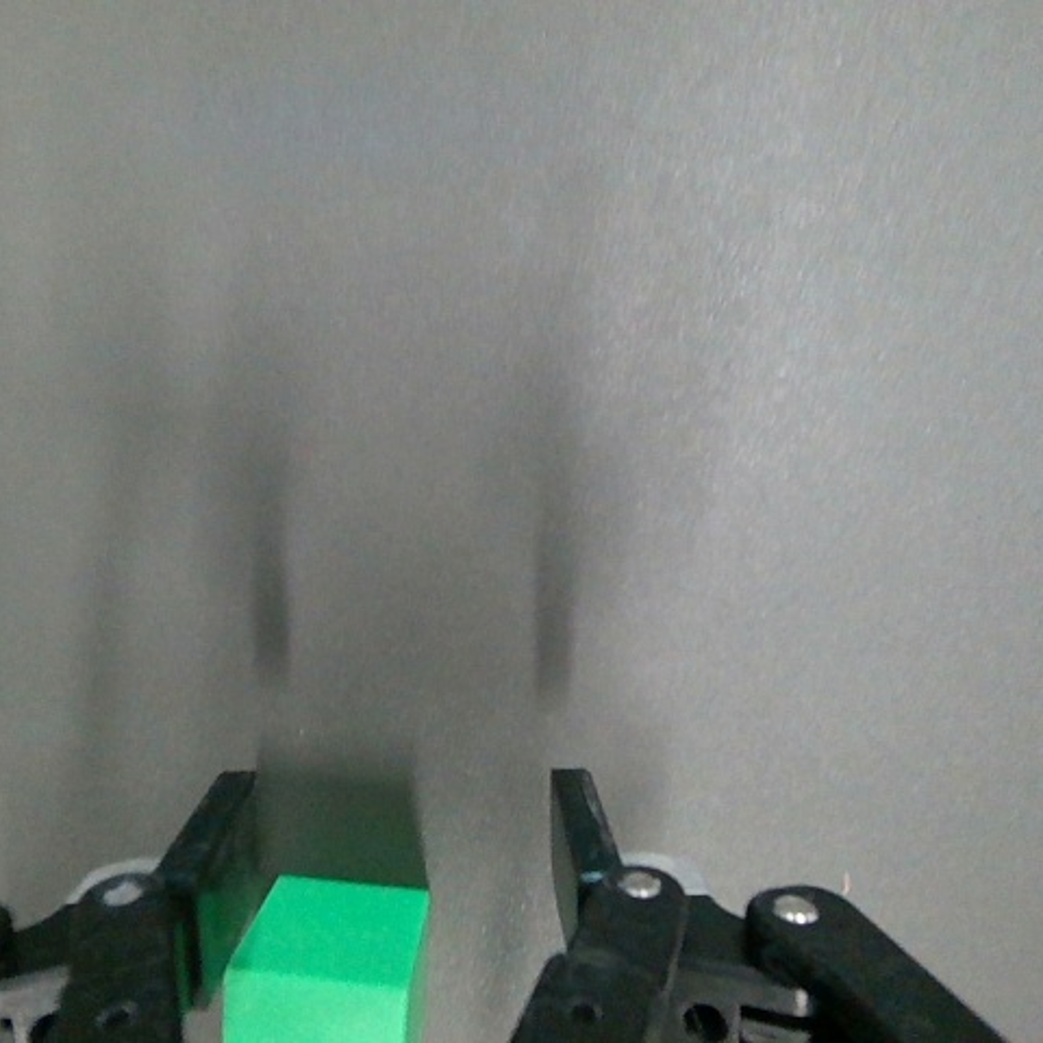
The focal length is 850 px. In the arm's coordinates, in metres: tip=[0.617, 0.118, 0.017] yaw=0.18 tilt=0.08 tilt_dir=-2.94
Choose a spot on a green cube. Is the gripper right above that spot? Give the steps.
Green cube: at (324, 961)
Going straight down, the gripper lands at: (420, 802)
Error right in the image ≈ -0.015 m
Error up in the image ≈ -0.020 m
Image right, in the arm's axes = (cos(yaw), sin(yaw)) = (cos(0.18), sin(0.18)) = (0.984, 0.179)
Image up, in the arm's axes = (-sin(yaw), cos(yaw)) = (-0.179, 0.984)
Move = error right * image right + error up * image up = -0.015 * (0.984, 0.179) + (-0.020) * (-0.179, 0.984) = (-0.011, -0.022) m
New position = tip + move = (0.617, 0.118) + (-0.011, -0.022) = (0.606, 0.096) m
Distance to move = sqrt((-0.011)^2 + (-0.022)^2) = 0.025 m
Lined up (within 0.02 m)? 0.025 >= 0.02, so no
